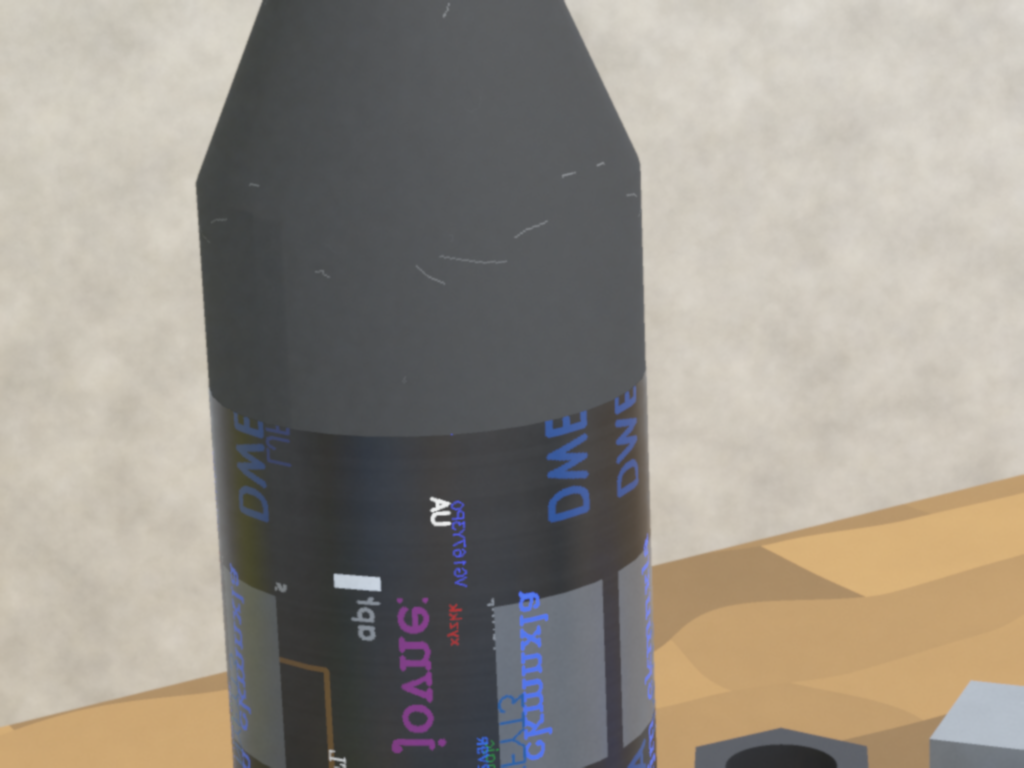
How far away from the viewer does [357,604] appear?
54.2 centimetres

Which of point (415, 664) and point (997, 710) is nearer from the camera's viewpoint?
point (415, 664)

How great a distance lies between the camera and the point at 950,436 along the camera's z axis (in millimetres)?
2901

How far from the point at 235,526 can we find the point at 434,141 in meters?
0.079

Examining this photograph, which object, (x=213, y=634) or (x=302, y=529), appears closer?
(x=302, y=529)

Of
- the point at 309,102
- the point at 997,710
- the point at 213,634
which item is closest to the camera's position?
the point at 309,102

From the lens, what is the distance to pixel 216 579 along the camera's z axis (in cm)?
289.9

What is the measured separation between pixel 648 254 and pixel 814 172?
16.0 cm

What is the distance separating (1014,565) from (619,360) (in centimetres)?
37.9

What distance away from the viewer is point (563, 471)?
0.542 m

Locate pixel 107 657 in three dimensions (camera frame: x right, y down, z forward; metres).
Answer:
(-0.361, 0.244, 2.913)

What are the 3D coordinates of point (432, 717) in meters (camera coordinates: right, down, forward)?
(-0.013, 0.056, 0.546)

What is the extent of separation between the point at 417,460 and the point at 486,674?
0.129ft

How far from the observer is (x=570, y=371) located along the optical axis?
21.21 inches

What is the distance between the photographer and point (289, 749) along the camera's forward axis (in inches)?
21.97

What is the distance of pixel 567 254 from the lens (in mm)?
533

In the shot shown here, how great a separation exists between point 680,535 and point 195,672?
0.451 metres

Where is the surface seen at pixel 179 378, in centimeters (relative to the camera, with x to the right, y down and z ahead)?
(-29.0, -0.5, 284.5)

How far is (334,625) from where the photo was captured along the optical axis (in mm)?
545

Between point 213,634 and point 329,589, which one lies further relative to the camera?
point 213,634

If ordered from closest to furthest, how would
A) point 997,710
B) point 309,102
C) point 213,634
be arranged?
1. point 309,102
2. point 997,710
3. point 213,634

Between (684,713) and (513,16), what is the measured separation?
314mm

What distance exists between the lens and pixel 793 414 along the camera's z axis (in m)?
2.887
